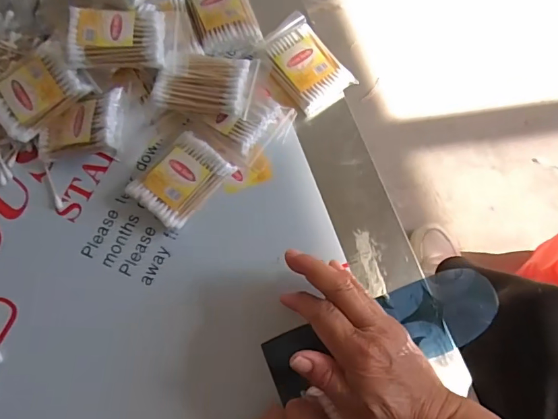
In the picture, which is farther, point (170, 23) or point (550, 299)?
point (170, 23)

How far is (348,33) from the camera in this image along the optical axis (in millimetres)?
965

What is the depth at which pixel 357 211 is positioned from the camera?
386 millimetres

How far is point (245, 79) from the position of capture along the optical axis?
390 millimetres

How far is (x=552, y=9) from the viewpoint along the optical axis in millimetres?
901

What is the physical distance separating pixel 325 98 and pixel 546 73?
742 mm

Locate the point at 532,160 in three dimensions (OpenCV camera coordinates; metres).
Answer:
(0.508, -0.097, 0.853)

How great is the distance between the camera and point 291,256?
33.4cm

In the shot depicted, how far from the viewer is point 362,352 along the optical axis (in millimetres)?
284

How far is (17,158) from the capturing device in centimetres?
41.2

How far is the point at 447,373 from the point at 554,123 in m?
0.741

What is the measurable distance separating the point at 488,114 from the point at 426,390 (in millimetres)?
746

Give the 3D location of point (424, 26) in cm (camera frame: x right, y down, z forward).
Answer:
(32.6, -40.7, 96.9)

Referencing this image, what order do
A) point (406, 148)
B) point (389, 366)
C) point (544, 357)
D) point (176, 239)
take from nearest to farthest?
point (389, 366), point (544, 357), point (176, 239), point (406, 148)

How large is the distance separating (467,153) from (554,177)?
0.176 m

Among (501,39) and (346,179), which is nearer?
(346,179)

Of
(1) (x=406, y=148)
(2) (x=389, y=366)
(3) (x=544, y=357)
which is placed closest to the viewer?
(2) (x=389, y=366)

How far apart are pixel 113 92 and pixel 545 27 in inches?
36.17

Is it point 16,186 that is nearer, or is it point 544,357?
point 544,357

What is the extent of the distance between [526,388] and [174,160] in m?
0.335

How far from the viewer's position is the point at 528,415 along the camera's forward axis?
1.026 ft

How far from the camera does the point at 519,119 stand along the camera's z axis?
87.6 cm

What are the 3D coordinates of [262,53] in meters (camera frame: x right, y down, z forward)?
(-0.014, -0.146, 0.419)
